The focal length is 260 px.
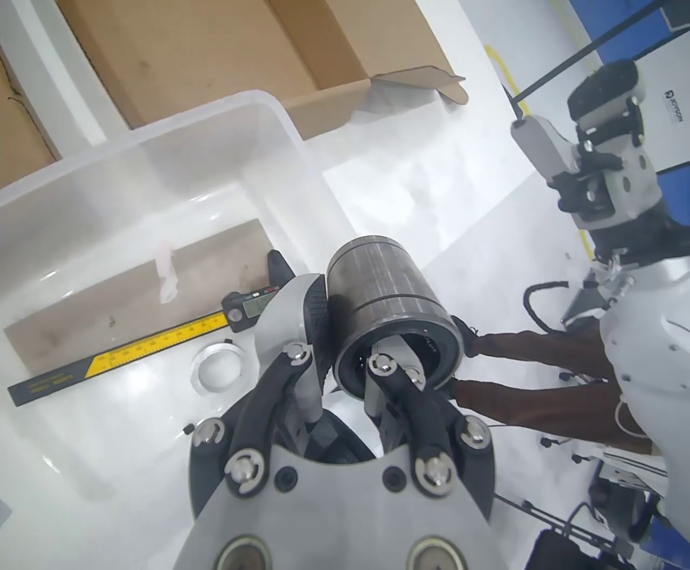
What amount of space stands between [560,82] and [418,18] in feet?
10.225

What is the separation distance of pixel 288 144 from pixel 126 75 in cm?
18.2

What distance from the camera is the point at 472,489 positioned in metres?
0.061

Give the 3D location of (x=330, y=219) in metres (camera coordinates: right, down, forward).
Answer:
(-0.007, -0.058, 0.196)

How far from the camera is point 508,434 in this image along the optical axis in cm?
140.2

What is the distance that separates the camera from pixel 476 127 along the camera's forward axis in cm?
41.9

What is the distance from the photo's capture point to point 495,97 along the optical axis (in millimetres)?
451

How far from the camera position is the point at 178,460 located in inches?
8.39

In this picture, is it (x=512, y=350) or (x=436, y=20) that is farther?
(x=512, y=350)

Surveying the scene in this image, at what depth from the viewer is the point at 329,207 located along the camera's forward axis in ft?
0.617

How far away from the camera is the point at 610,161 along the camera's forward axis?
0.526 feet

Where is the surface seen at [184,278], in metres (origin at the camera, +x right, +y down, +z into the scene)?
(-0.137, -0.016, 0.225)

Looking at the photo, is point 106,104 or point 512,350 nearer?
point 106,104

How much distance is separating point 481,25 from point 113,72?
2.686 m

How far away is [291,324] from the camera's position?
0.346 feet

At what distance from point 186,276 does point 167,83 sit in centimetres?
18.3

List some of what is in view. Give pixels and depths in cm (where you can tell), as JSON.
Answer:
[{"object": "metal ring", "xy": [218, 370]}, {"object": "caliper", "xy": [135, 345], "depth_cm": 20.1}, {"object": "steel cylinder", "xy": [388, 313], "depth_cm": 9.9}]
